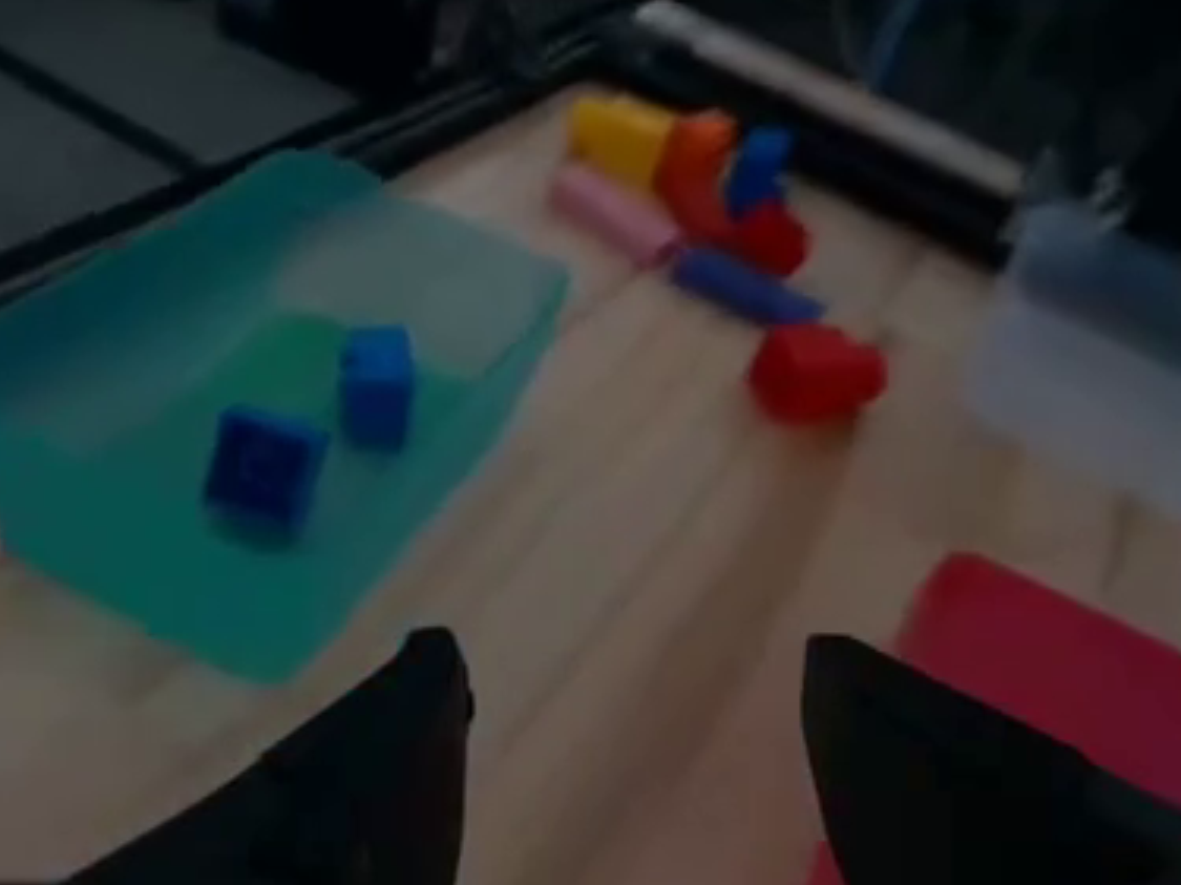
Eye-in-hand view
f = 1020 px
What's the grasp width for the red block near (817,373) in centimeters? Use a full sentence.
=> The physical width of the red block near (817,373) comes out to 4.2 centimetres.
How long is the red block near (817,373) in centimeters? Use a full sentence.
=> The longest measurement of the red block near (817,373) is around 6.2 centimetres.
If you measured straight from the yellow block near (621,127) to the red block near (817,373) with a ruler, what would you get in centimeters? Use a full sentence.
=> Going straight from the yellow block near (621,127) to the red block near (817,373) covers 21.6 centimetres.
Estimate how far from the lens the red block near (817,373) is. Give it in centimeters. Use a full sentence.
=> The image puts the red block near (817,373) at a depth of 44.3 centimetres.
